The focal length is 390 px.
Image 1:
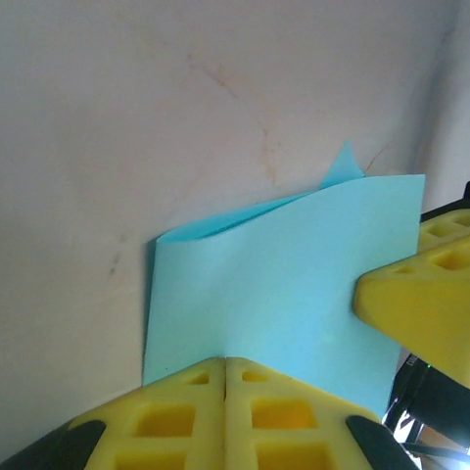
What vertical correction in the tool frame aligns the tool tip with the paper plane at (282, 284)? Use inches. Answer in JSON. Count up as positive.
{"up_in": 0.7}
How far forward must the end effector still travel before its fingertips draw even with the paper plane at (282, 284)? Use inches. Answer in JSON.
{"estimate_in": 0.5}
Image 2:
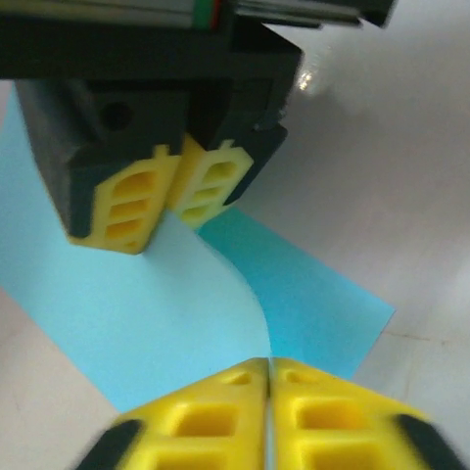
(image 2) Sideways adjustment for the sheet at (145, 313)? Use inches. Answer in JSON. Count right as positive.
{"right_in": -2.0}
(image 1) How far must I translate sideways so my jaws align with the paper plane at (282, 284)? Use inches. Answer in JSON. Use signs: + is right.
{"right_in": 0.6}
